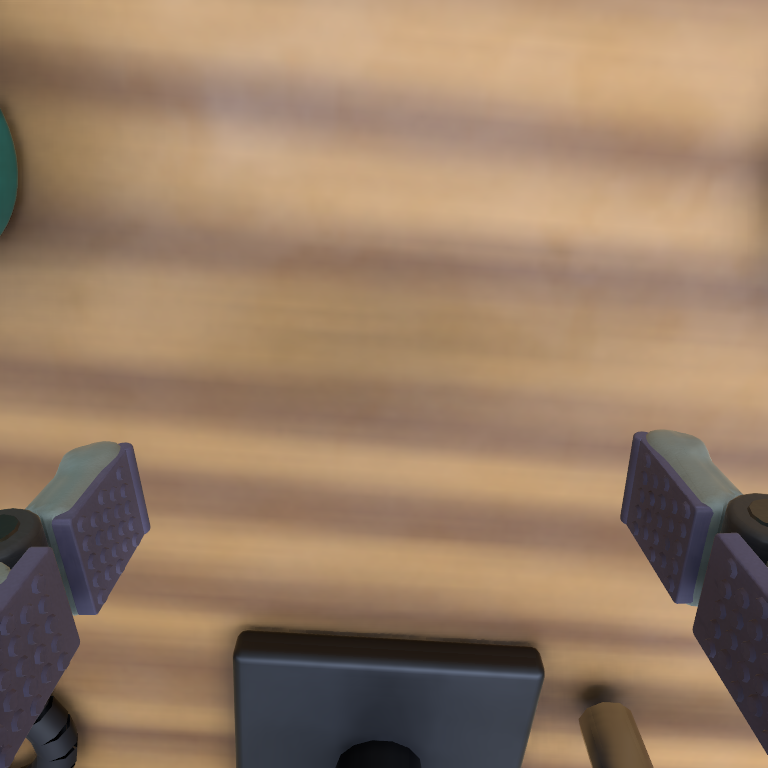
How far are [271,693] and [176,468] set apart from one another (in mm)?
97

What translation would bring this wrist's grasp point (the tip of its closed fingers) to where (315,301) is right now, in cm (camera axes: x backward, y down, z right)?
(-5.3, -4.6, -2.1)

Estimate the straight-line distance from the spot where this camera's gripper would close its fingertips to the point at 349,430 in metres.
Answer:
0.07

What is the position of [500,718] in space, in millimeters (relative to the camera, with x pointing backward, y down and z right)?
(-247, 132, 46)

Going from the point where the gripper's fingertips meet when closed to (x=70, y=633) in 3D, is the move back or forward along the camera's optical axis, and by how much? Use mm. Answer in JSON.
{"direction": "back", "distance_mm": 30}

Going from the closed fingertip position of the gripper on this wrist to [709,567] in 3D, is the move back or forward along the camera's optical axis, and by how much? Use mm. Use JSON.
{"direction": "back", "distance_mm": 34}

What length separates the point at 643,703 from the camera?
265 mm

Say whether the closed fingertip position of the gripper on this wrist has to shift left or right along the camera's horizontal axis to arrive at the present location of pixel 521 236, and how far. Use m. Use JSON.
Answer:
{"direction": "right", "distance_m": 0.040}

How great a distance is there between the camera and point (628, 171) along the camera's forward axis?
0.18 meters

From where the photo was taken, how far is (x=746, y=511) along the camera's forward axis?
0.345 ft

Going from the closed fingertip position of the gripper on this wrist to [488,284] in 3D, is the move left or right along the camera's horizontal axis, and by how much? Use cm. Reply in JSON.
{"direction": "right", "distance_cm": 3.2}

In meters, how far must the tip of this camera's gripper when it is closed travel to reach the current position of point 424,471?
0.08

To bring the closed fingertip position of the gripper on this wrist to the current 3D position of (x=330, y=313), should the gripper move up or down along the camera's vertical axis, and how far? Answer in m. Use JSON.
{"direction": "up", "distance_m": 0.043}

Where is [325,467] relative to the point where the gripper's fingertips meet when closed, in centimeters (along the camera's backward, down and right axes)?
(-7.8, 0.8, -2.0)

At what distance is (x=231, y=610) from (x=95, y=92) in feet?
0.60

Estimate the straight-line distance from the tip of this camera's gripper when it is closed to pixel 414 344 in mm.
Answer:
69

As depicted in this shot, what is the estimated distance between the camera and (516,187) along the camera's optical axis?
7.00 inches

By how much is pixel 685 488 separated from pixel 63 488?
114 mm

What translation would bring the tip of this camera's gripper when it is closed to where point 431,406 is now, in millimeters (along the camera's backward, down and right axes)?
(-68, -14, 16)

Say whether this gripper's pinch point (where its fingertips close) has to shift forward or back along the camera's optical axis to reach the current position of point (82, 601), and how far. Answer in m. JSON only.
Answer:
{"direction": "back", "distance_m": 0.022}
